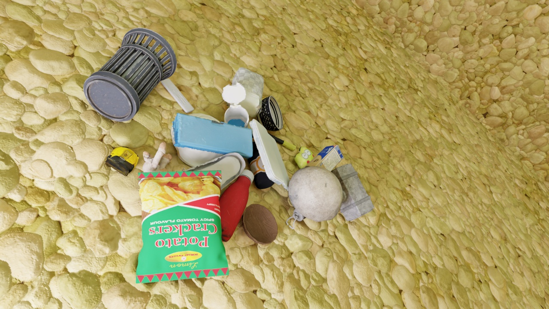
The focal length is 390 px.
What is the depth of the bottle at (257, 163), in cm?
120.8
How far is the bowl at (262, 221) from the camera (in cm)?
107.2
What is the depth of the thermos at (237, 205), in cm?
105.1
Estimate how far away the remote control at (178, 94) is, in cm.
121.0
